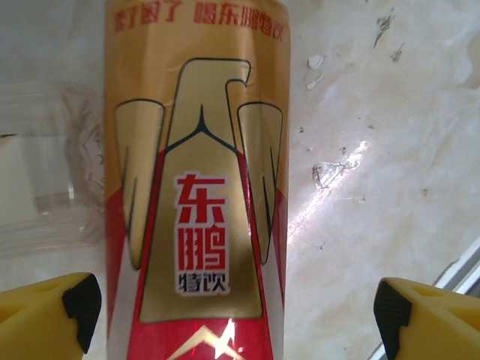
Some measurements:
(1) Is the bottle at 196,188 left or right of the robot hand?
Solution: left
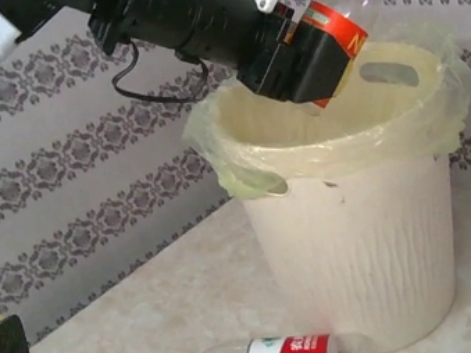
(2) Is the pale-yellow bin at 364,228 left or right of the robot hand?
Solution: right
